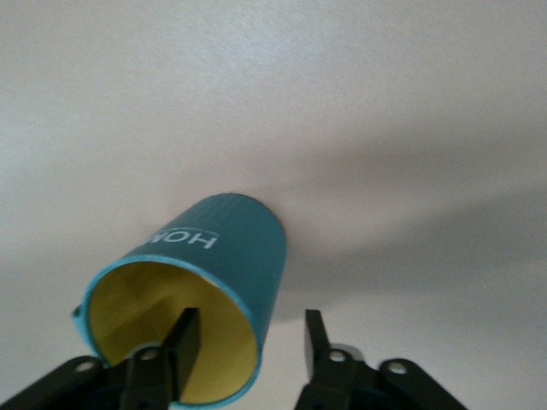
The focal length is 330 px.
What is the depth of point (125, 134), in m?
0.217
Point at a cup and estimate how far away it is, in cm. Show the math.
Location: (215, 260)
Opposite edges: (132, 251), (266, 334)
Size in pixels = √((266 − 132)² + (334 − 251)²) = 158 px
Physical size ≈ 6.7 cm
Distance from the camera = focal length × physical size ÷ size in pixels = 330 × 6.7 ÷ 158 = 14.0 cm
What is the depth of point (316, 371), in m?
0.105
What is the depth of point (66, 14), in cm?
19.7
